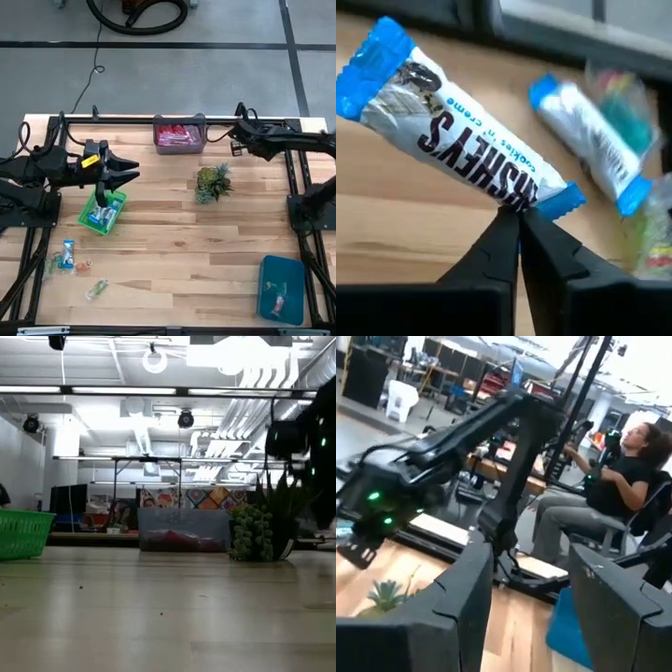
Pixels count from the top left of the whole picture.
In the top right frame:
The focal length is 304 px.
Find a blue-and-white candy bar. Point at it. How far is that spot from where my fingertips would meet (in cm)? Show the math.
Where the fingertips would meet: pixel (522, 219), depth: about 10.9 cm
Blue-and-white candy bar: pixel (450, 135), depth: about 9.2 cm
Forward = object depth - fingertip depth = 9.2 - 10.9 = -1.7 cm
Right of the fingertips: about -2.4 cm
Down from the fingertips: about -2.8 cm
Total distance = sqrt(forward^2 + right^2 + down^2) = sqrt((-1.7)^2 + (-2.4)^2 + (-2.8)^2) = 4.1 cm
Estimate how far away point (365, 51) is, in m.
0.087
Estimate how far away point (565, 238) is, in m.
0.079
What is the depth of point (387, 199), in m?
0.151
